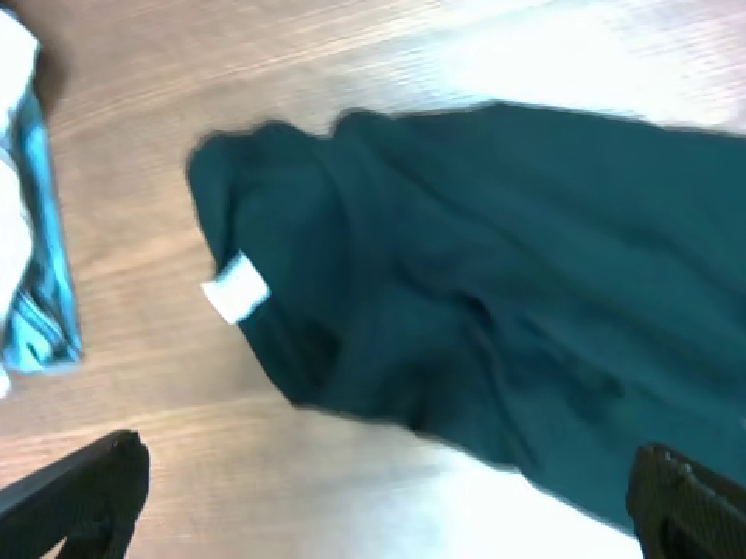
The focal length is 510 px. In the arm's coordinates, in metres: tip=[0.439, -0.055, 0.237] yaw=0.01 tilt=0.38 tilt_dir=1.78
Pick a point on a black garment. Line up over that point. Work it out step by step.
Black garment: at (578, 286)
Going straight down, the gripper lands at: (418, 300)
Offset right in the image: about 0.103 m
Offset up in the image: about 0.011 m
Image right, in the arm's axes = (cos(yaw), sin(yaw)) = (cos(0.01), sin(0.01)) = (1.000, 0.010)
Image up, in the arm's axes = (-sin(yaw), cos(yaw)) = (-0.010, 1.000)
Move = offset right * image right + offset up * image up = 0.103 * (1.000, 0.010) + 0.011 * (-0.010, 1.000) = (0.103, 0.012) m
Target = tip + move = (0.439, -0.055) + (0.103, 0.012) = (0.542, -0.043) m
Distance to move = sqrt(0.103^2 + 0.012^2) = 0.104 m
Lined up before the move (within 0.02 m)? 0.104 >= 0.02, so no
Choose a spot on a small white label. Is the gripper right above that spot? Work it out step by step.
Small white label: at (237, 292)
Going straight down, the gripper lands at: (418, 300)
Offset right in the image: about -0.120 m
Offset up in the image: about 0.003 m
Image right, in the arm's axes = (cos(yaw), sin(yaw)) = (cos(0.01), sin(0.01)) = (1.000, 0.010)
Image up, in the arm's axes = (-sin(yaw), cos(yaw)) = (-0.010, 1.000)
Move = offset right * image right + offset up * image up = -0.120 * (1.000, 0.010) + 0.003 * (-0.010, 1.000) = (-0.120, 0.002) m
Target = tip + move = (0.439, -0.055) + (-0.120, 0.002) = (0.319, -0.053) m
Distance to move = sqrt((-0.120)^2 + 0.002^2) = 0.120 m
Lined up (within 0.02 m)? 0.120 >= 0.02, so no
